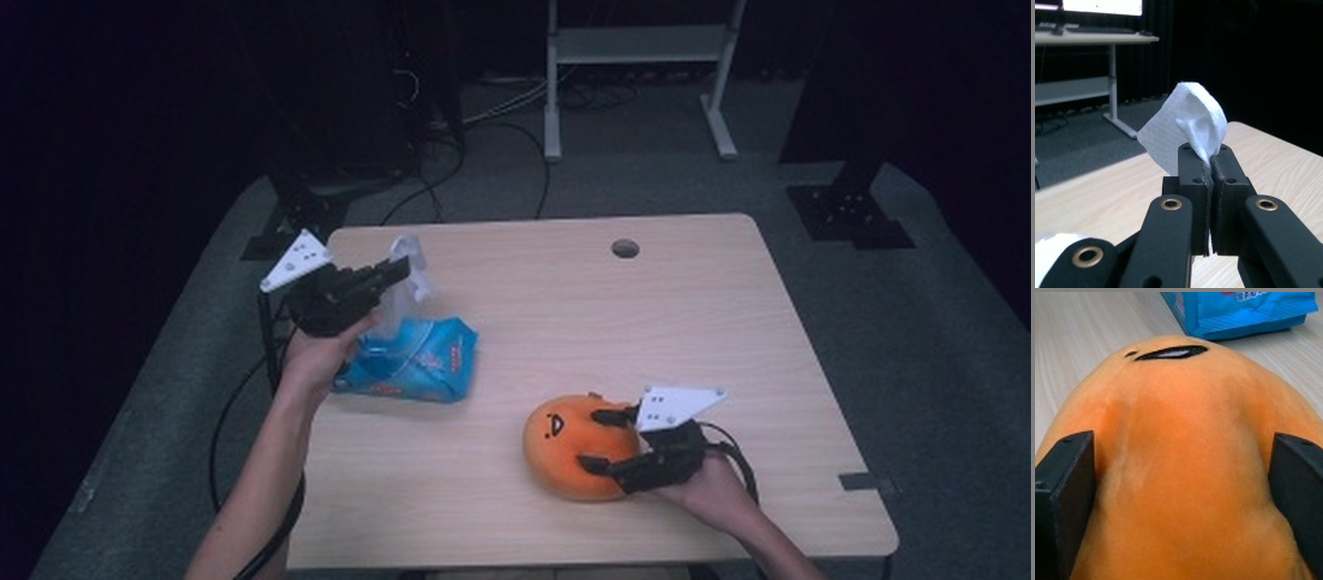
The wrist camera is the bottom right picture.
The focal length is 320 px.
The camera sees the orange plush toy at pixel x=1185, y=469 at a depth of 8.4 cm.
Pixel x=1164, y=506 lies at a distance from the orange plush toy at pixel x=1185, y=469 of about 1.1 cm.
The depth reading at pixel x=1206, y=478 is 8.3 cm.
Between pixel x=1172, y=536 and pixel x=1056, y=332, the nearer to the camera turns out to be pixel x=1172, y=536.
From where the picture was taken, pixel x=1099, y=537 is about 8.4 cm away.
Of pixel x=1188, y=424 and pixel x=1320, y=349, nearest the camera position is pixel x=1188, y=424.
